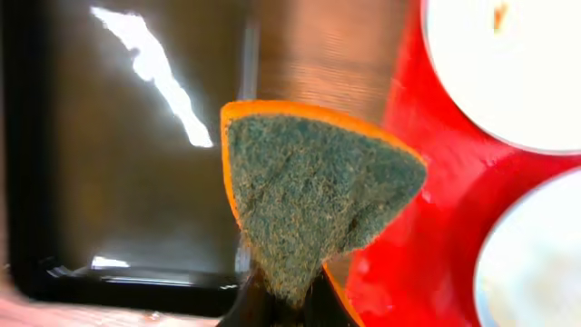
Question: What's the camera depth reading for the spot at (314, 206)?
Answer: It's 2.9 in away.

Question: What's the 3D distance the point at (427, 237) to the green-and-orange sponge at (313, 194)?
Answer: approx 7.6 in

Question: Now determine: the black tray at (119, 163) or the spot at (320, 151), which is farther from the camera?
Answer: The more distant is the black tray at (119, 163).

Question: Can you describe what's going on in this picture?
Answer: A dark green sponge-like piece with an orange edge is held up close to the camera by what looks like a dark gripper at the bottom of the view. Behind it, out of focus, are a shiny dark tray on the left and two round white dishes over a bright red surface on the right. A patch of brown surface shows between them.

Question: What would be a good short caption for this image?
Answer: Gripper holding a sponge near a tray and dishes

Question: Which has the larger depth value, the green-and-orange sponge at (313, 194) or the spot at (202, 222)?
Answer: The spot at (202, 222), by depth.

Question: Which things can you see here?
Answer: A green and orange sponge-like piece, part of a dark gripper, a black tray, two round white dishes and a red surface.

